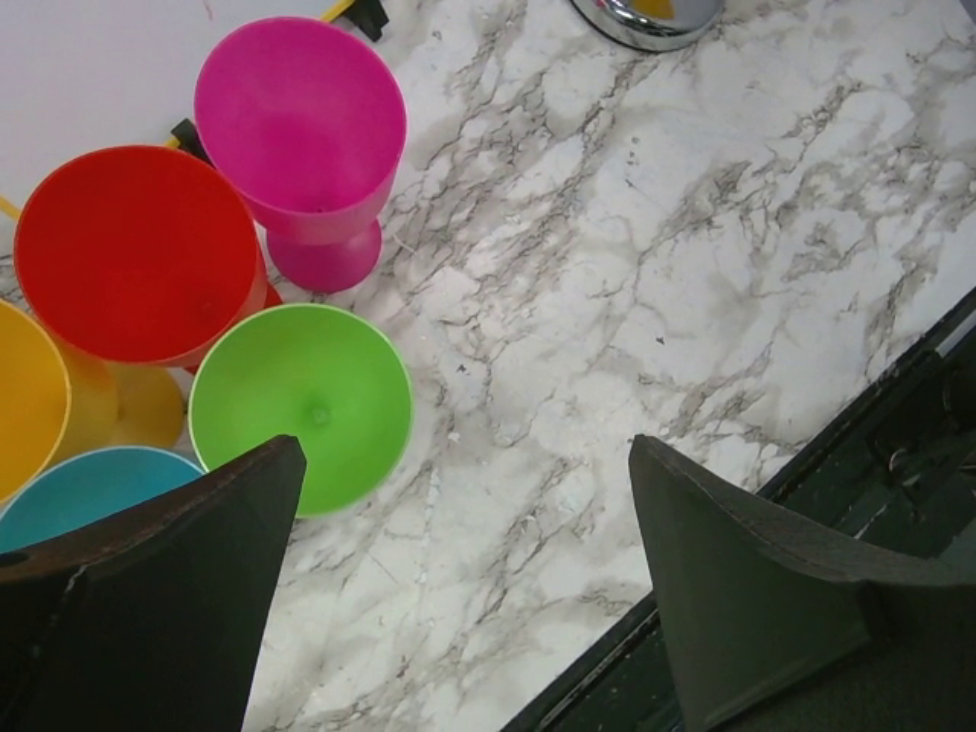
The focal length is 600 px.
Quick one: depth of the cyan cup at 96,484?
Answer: 23.9 centimetres
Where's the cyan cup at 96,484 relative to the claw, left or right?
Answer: left
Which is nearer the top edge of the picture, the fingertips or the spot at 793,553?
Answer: the fingertips
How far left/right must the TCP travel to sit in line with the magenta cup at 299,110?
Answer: 8.8 centimetres to the left
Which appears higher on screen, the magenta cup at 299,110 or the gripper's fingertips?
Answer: the magenta cup at 299,110
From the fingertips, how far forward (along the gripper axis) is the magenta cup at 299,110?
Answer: 20.4 centimetres
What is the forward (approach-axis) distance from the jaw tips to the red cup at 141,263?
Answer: 13.0 centimetres
